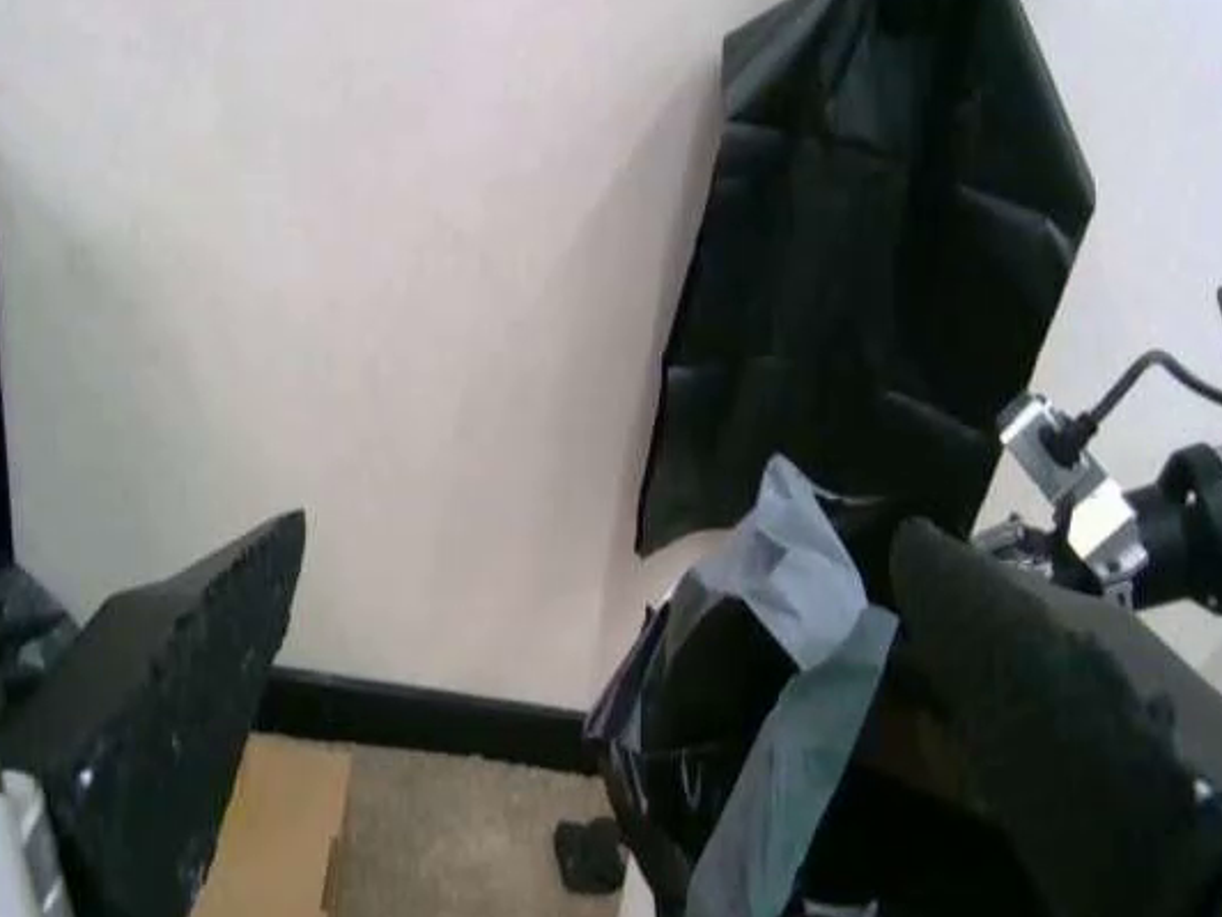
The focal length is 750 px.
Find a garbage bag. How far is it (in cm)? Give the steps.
Position in the image: (899, 207)
Opposite edges: (697, 243), (1053, 312)
Size in the image = sqrt((1053 - 697)^2 + (312 - 243)^2) = 363 px
Actual size ≈ 25.0 cm
Distance = focal length * actual size / size in the image = 750 * 25.0 / 363 = 51.7 cm
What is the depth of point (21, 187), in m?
0.487
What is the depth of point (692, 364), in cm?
51.1
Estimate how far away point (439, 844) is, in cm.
59.0
